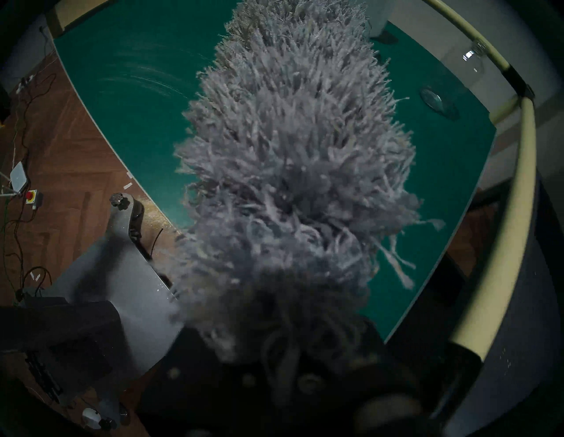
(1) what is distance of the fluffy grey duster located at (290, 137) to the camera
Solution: 8.1 cm or so.
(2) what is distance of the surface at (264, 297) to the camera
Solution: 6.4 cm or so.
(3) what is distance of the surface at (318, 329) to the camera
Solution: 6.1 cm or so.
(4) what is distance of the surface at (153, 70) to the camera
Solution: 25.3 cm or so.
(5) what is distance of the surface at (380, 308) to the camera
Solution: 21.5 cm or so.
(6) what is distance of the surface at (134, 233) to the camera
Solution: 87.0 cm or so.
